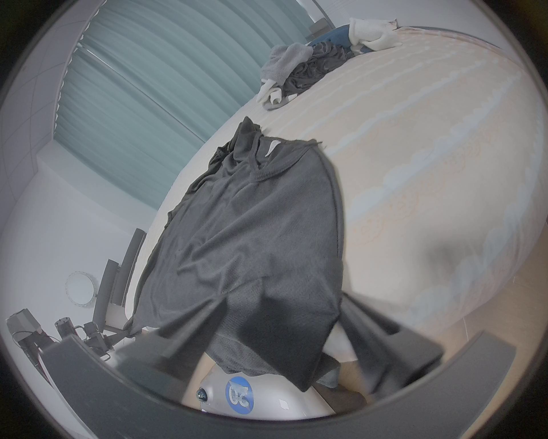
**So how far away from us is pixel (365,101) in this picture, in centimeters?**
Roughly 14.8cm.

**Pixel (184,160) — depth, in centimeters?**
Roughly 166.9cm.

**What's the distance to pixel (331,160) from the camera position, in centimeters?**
Roughly 13.6cm.

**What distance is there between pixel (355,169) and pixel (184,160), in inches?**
Roughly 83.0in.

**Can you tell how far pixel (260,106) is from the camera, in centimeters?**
Roughly 50.4cm.

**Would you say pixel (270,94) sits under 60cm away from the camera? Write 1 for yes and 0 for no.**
1

